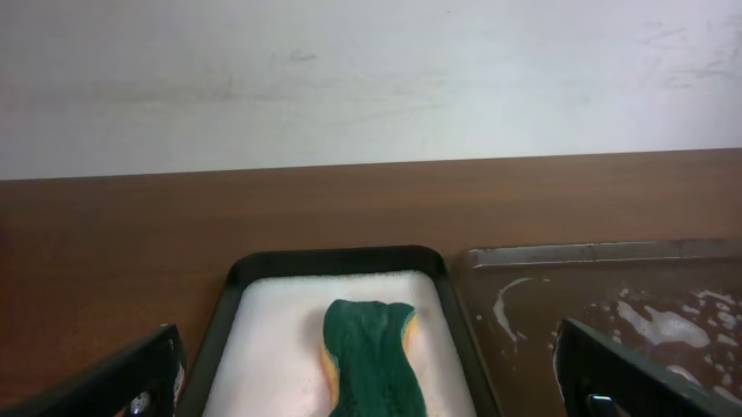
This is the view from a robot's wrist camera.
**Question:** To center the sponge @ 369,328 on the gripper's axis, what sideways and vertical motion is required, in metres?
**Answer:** 0.002 metres to the left and 0.126 metres down

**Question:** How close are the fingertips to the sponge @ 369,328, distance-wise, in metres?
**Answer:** 0.187 metres

